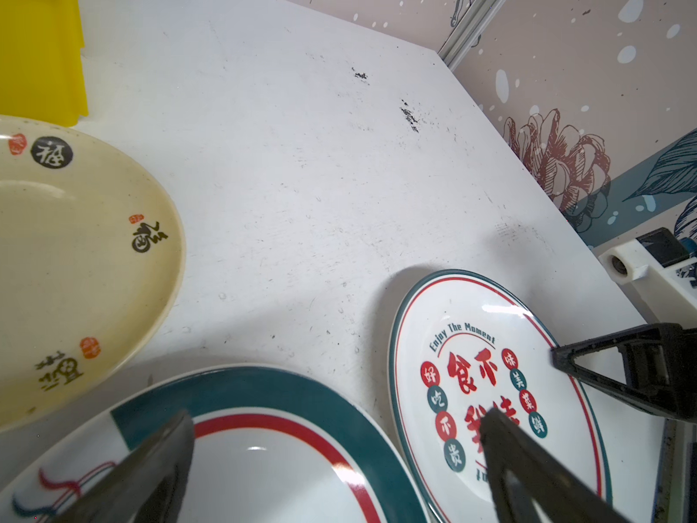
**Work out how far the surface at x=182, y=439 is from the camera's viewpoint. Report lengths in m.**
Roughly 0.086 metres.

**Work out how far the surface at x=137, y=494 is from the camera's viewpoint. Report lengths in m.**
Roughly 0.067 metres.

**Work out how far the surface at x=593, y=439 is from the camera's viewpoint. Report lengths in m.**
Roughly 0.257 metres.

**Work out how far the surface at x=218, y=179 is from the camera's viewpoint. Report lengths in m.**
Roughly 0.221 metres.

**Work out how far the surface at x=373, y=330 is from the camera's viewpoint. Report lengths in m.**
Roughly 0.229 metres.

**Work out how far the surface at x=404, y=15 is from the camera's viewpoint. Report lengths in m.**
Roughly 0.575 metres.

